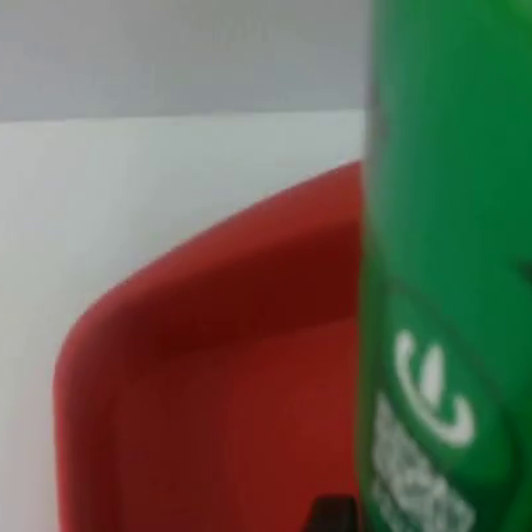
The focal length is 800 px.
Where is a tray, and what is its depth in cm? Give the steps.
Location: (205, 385)
Opposite edges: (54, 397), (353, 397)
Span in pixels = 353 - 54 = 299 px
Actual span ≈ 7.1 cm
Depth = focal length * actual span / span in pixels = 800 * 7.1 / 299 = 19.0 cm
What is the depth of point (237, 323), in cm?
20.9
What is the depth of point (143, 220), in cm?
24.4
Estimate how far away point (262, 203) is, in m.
0.215
